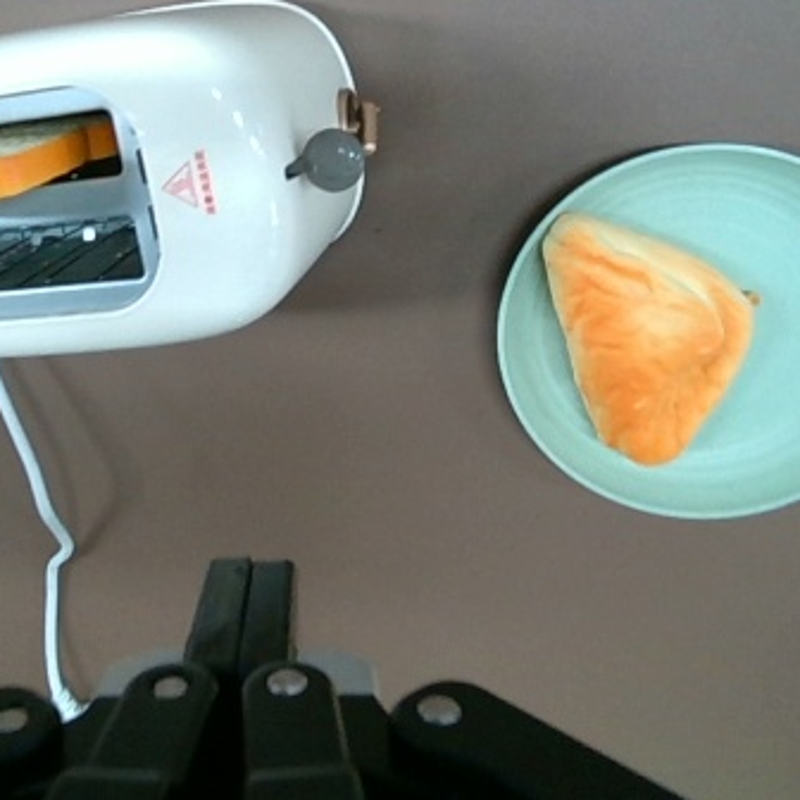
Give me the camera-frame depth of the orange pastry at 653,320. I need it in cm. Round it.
43 cm

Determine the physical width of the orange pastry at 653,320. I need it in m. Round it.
0.10 m

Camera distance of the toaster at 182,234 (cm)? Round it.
35 cm

